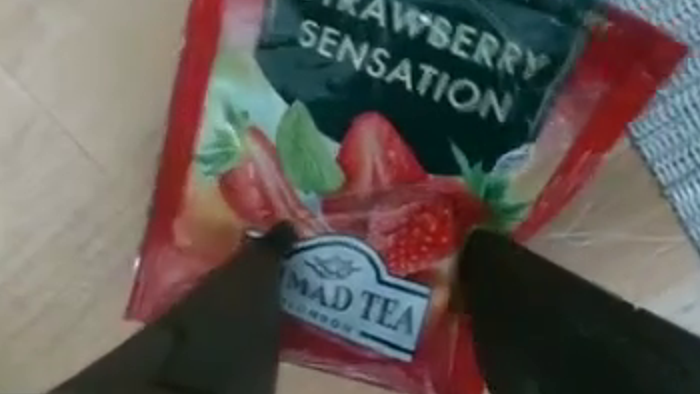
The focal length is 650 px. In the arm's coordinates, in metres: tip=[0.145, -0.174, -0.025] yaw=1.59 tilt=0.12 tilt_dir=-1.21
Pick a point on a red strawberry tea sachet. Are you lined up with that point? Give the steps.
Red strawberry tea sachet: pixel (413, 91)
Where the gripper would land: (369, 249)
Error right in the picture ~ 0.006 m
Error up in the picture ~ 0.033 m
Picture right, in the arm's axes = (cos(yaw), sin(yaw)) = (cos(1.59), sin(1.59)) = (-0.019, 1.000)
Picture up, in the arm's axes = (-sin(yaw), cos(yaw)) = (-1.000, -0.019)
Move = error right * picture right + error up * picture up = 0.006 * (-0.019, 1.000) + 0.033 * (-1.000, -0.019) = (-0.033, 0.005) m
Goal = tip + move = (0.145, -0.174) + (-0.033, 0.005) = (0.112, -0.169) m
Length of the move = sqrt((-0.033)**2 + 0.005**2) = 0.033 m
Lined up (within 0.02 m)? 0.033 >= 0.02, so no
